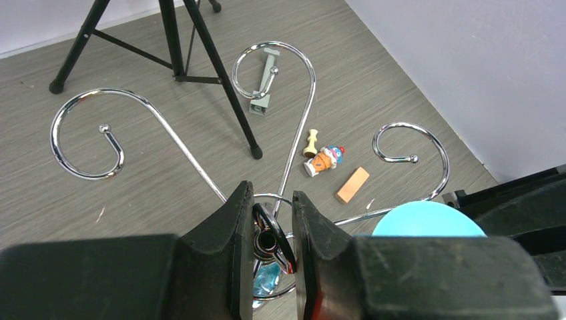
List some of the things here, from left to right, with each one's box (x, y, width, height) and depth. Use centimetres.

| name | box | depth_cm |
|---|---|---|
| black metal tripod | [49, 0, 213, 159] | 37.9 |
| gray plastic part | [248, 48, 32, 67] | 53.2 |
| clown toy figurine | [304, 145, 40, 32] | 50.8 |
| orange wooden block | [335, 167, 34, 37] | 53.2 |

